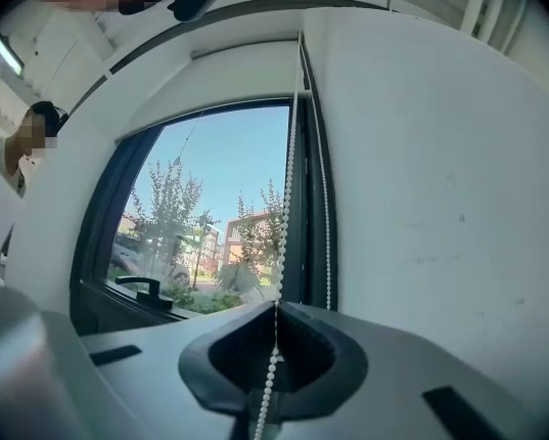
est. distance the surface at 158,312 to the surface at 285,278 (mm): 289
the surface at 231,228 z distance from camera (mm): 344
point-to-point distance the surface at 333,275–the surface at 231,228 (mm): 240
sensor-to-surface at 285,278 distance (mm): 238
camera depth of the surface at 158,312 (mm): 257
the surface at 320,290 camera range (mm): 189
